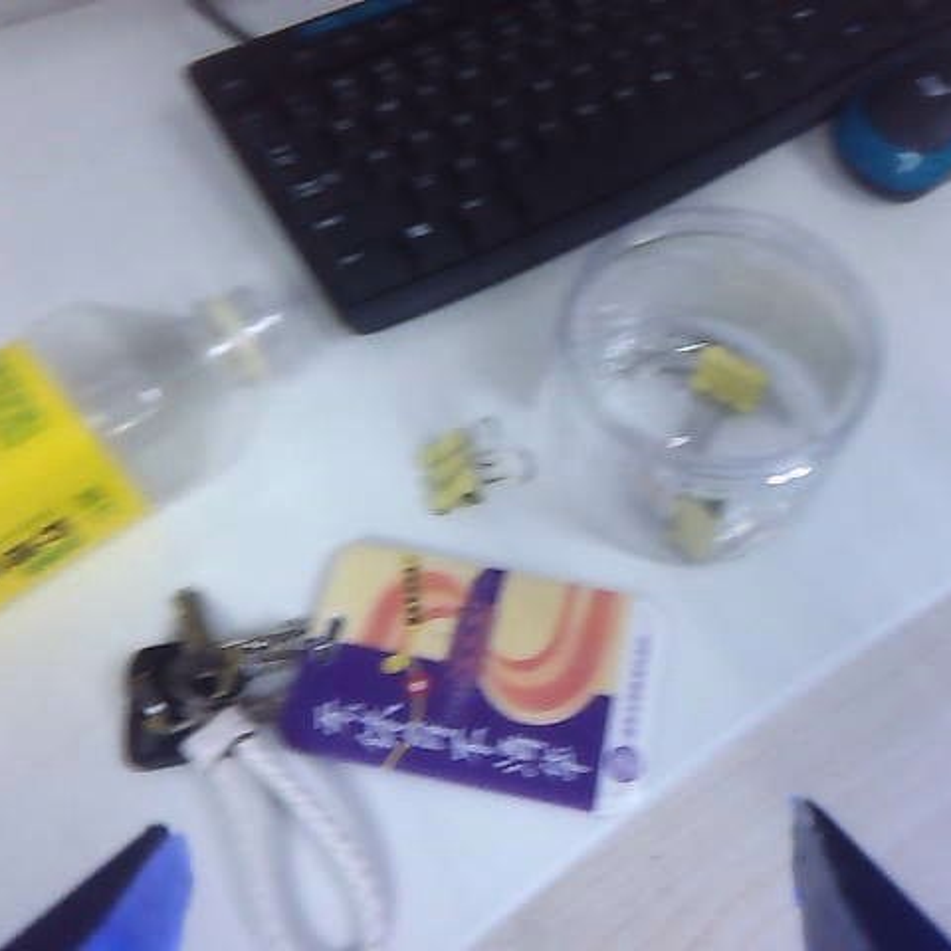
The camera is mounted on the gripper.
Input: Distance from the end of the fingers to the mouse located at x=944, y=113, please. I need it in centimetres. No need to be exact. Write numbers in words.
Output: thirty-seven centimetres
